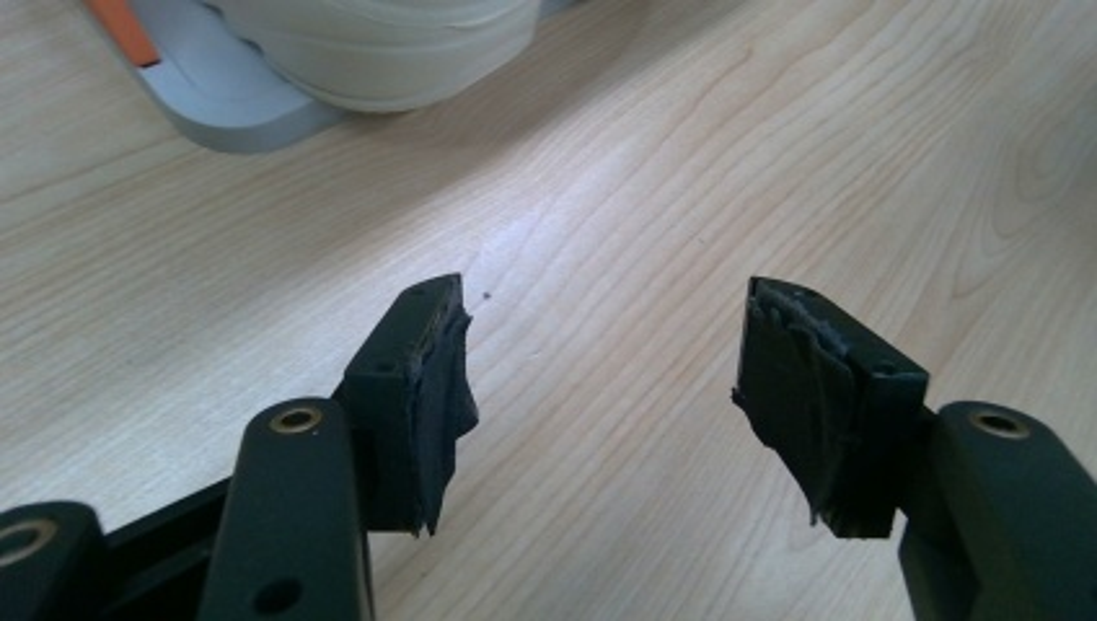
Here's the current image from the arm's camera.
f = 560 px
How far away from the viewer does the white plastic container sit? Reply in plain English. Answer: Roughly 14.2 cm from the viewpoint.
